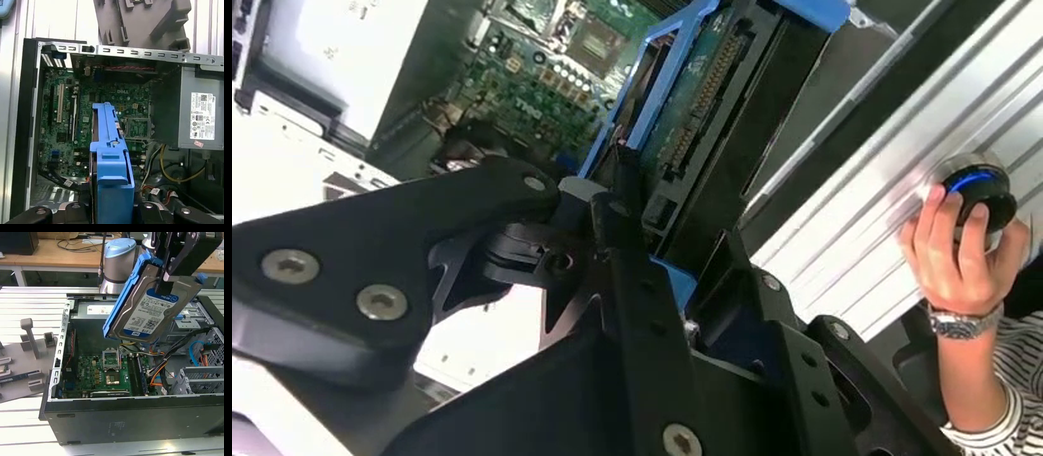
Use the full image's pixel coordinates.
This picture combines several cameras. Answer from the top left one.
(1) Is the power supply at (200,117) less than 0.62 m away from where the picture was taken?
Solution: yes
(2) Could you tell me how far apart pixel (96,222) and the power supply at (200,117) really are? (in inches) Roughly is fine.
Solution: 11
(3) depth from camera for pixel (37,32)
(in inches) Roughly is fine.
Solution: 19
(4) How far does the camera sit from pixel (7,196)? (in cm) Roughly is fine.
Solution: 45
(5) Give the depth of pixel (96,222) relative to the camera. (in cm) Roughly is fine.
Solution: 12
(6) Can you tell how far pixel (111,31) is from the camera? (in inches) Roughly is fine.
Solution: 19
